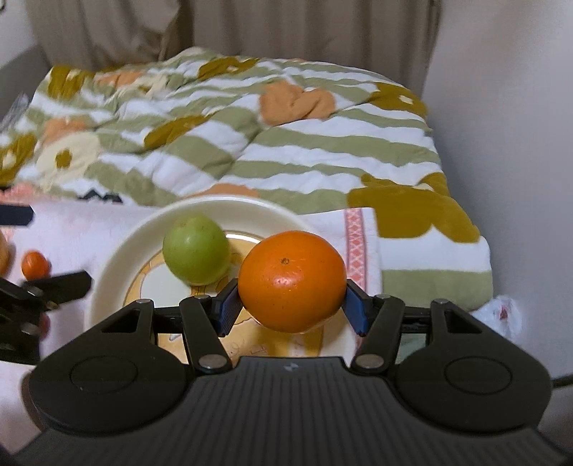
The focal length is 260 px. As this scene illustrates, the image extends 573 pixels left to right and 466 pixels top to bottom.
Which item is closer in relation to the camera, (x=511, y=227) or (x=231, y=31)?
(x=511, y=227)

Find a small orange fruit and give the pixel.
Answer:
(35,264)

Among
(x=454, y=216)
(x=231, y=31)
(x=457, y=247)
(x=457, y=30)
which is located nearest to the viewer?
(x=457, y=247)

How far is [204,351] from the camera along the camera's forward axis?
6.2 centimetres

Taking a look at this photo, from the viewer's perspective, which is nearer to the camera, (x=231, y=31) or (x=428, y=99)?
(x=428, y=99)

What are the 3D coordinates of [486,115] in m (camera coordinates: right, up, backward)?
(0.553, 0.296, -0.559)

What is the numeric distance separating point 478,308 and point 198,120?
2.464 ft

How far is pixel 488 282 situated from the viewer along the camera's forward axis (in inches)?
12.41

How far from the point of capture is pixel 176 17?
32.74 inches

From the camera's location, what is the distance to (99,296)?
0.165 meters

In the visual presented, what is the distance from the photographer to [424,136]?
63.3 cm

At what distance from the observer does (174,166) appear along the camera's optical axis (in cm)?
51.0

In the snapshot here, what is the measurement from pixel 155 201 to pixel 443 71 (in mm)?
1042

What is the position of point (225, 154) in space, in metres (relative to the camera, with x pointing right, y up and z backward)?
(-0.143, 0.148, -0.577)

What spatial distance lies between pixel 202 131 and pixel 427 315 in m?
0.600

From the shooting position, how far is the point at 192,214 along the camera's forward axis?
0.222m

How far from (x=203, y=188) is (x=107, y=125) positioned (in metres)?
0.501

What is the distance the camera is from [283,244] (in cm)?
12.8
